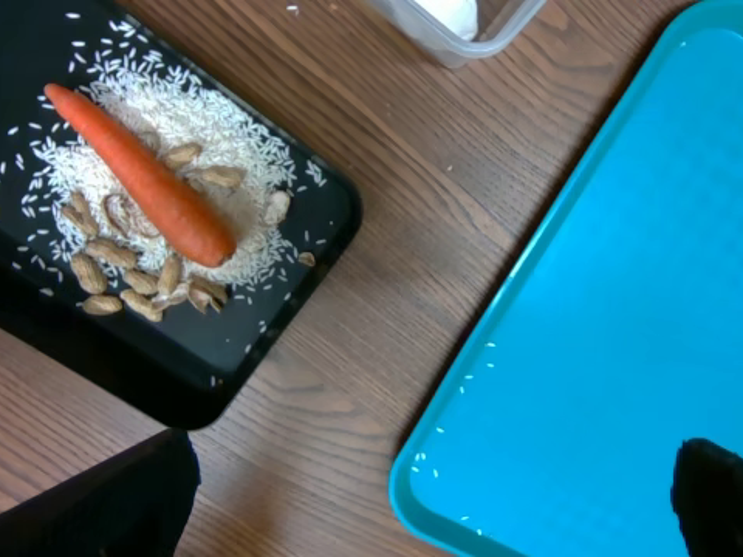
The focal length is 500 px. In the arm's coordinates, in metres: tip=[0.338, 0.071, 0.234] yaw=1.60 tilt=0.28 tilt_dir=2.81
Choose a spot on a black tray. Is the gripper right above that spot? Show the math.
Black tray: pixel (175, 365)
Spot straight below the gripper: (399, 259)
Gap right in the picture ~ -0.147 m
Gap up in the picture ~ -0.070 m
Picture right, in the arm's axes = (cos(yaw), sin(yaw)) = (cos(1.60), sin(1.60)) = (-0.029, 1.000)
Picture up, in the arm's axes = (-sin(yaw), cos(yaw)) = (-1.000, -0.029)
Move = gap right * picture right + gap up * picture up = -0.147 * (-0.029, 1.000) + (-0.070) * (-1.000, -0.029) = (0.074, -0.145) m
Goal = tip + move = (0.338, 0.071) + (0.074, -0.145) = (0.412, -0.074) m
Distance to move = sqrt(0.074**2 + (-0.145)**2) = 0.163 m
Lined up (within 0.02 m)? 0.163 >= 0.02, so no
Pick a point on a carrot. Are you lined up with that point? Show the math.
Carrot: pixel (175, 208)
Spot straight below the gripper: (399, 259)
Gap right in the picture ~ -0.124 m
Gap up in the picture ~ 0.035 m
Picture right, in the arm's axes = (cos(yaw), sin(yaw)) = (cos(1.60), sin(1.60)) = (-0.029, 1.000)
Picture up, in the arm's axes = (-sin(yaw), cos(yaw)) = (-1.000, -0.029)
Move = gap right * picture right + gap up * picture up = -0.124 * (-0.029, 1.000) + 0.035 * (-1.000, -0.029) = (-0.031, -0.125) m
Goal = tip + move = (0.338, 0.071) + (-0.031, -0.125) = (0.307, -0.054) m
Distance to move = sqrt((-0.031)**2 + (-0.125)**2) = 0.129 m
Lined up (within 0.02 m)? 0.129 >= 0.02, so no
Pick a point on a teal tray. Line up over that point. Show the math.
Teal tray: pixel (708, 310)
Spot straight below the gripper: (399, 259)
Gap right in the picture ~ 0.216 m
Gap up in the picture ~ -0.035 m
Picture right, in the arm's axes = (cos(yaw), sin(yaw)) = (cos(1.60), sin(1.60)) = (-0.029, 1.000)
Picture up, in the arm's axes = (-sin(yaw), cos(yaw)) = (-1.000, -0.029)
Move = gap right * picture right + gap up * picture up = 0.216 * (-0.029, 1.000) + (-0.035) * (-1.000, -0.029) = (0.029, 0.217) m
Goal = tip + move = (0.338, 0.071) + (0.029, 0.217) = (0.367, 0.288) m
Distance to move = sqrt(0.029**2 + 0.217**2) = 0.219 m
Lined up already (within 0.02 m)? 0.219 >= 0.02, so no
